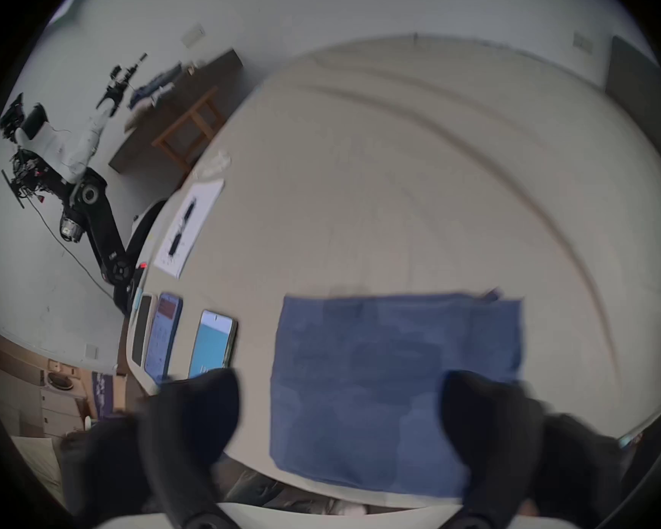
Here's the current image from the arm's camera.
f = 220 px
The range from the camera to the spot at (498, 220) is 21.0 cm.
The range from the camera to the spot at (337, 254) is 25.8 cm.
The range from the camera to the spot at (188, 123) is 73.8 cm.
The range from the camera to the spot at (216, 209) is 38.1 cm.
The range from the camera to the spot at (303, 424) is 19.3 cm.
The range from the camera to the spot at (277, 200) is 33.1 cm.
